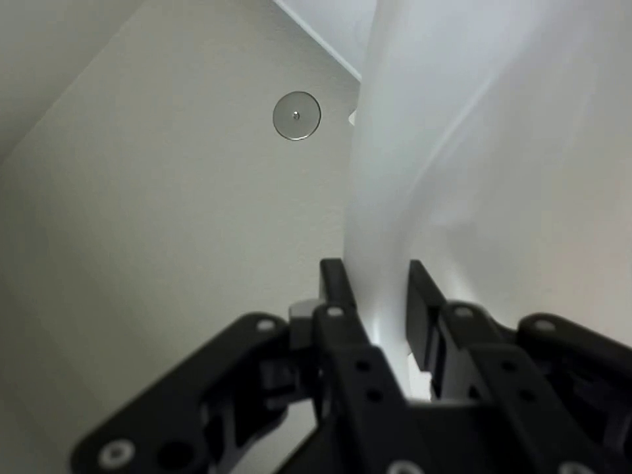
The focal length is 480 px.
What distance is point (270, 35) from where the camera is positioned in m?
1.028

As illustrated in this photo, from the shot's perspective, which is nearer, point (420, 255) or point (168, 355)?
point (420, 255)

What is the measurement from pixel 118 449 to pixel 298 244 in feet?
3.116

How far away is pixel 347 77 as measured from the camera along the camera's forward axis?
101.3 centimetres

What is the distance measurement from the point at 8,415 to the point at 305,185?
0.841 meters

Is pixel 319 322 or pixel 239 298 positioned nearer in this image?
pixel 319 322

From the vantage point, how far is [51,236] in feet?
3.541

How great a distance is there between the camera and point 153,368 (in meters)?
1.059

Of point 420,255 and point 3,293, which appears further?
point 3,293

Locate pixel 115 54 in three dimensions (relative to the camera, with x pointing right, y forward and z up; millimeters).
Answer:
(-453, 1062, 412)

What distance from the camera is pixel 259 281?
1037 millimetres

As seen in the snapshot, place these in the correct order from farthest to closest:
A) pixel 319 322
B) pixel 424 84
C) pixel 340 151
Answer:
pixel 340 151
pixel 424 84
pixel 319 322

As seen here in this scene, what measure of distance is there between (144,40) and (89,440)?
3.732ft

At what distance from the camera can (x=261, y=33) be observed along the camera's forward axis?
1030 millimetres

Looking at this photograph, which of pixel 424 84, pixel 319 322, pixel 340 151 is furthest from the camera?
pixel 340 151

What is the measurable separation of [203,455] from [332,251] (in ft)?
3.088

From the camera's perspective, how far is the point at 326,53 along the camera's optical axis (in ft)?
3.344

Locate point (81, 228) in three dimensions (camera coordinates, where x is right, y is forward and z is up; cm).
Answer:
(-53.7, 107.3, 1.9)

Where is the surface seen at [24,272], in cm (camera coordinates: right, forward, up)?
(-68.2, 108.5, -8.4)

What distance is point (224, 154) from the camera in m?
1.042

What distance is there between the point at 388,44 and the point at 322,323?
0.304 ft

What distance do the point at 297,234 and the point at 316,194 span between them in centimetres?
9.3

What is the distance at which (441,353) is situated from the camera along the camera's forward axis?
131 millimetres
